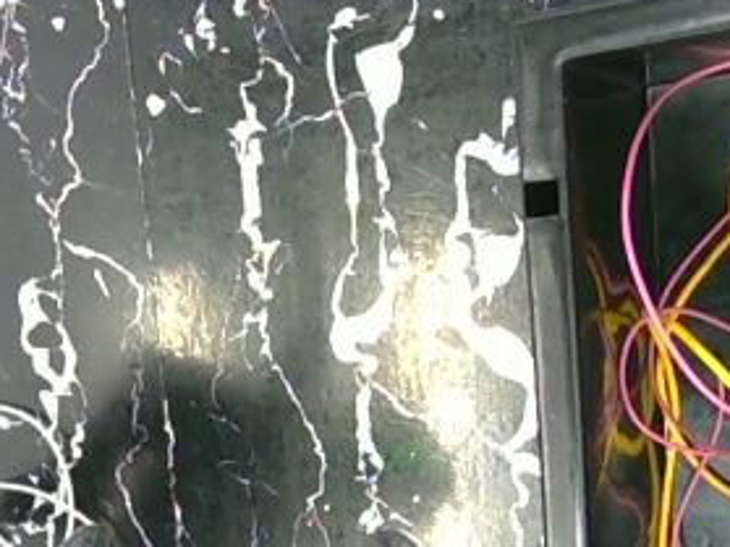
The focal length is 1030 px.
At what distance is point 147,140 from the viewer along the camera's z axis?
1.121ft

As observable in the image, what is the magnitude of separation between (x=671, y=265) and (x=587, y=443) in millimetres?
80

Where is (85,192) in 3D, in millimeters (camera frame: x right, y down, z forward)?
(-98, -28, 356)

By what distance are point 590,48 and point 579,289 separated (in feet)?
0.148

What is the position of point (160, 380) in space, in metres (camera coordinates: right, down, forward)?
(-0.071, 0.037, 0.350)

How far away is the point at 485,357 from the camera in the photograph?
0.983ft

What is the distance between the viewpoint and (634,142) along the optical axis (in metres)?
0.258

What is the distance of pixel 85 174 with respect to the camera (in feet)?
1.164

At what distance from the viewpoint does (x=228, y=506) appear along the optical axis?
34.3 centimetres

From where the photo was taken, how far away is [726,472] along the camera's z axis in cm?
27.1

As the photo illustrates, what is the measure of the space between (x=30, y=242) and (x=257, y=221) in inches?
3.85

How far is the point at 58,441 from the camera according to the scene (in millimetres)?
373

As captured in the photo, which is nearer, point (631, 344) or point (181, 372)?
point (631, 344)

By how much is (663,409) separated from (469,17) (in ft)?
0.383

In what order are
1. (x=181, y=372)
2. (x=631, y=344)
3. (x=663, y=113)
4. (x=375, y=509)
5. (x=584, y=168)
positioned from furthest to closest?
(x=181, y=372) → (x=375, y=509) → (x=663, y=113) → (x=631, y=344) → (x=584, y=168)

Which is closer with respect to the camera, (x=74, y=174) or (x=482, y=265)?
(x=482, y=265)

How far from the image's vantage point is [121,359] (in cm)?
35.6

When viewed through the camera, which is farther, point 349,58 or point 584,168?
point 349,58

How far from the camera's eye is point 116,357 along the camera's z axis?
357 millimetres

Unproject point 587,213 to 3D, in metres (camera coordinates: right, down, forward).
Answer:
(0.045, -0.011, 0.218)

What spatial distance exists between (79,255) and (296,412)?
0.099 metres

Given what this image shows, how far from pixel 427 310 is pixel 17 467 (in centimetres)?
18.4

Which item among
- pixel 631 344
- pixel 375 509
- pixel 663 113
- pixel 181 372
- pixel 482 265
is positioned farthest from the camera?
pixel 181 372
